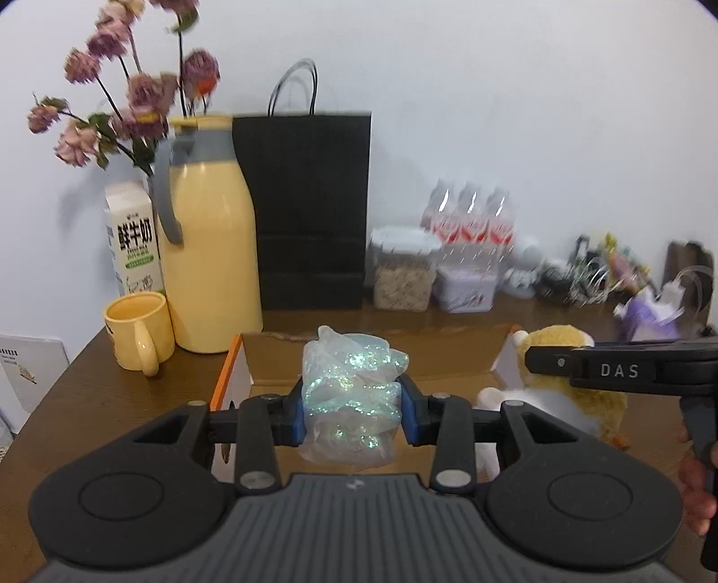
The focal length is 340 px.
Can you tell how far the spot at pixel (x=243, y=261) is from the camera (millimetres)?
421

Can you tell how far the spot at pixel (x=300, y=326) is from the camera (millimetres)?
522

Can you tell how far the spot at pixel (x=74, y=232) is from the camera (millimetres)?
555

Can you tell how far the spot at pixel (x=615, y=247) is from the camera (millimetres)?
687

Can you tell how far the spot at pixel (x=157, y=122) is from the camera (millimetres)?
354

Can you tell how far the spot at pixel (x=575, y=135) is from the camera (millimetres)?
596

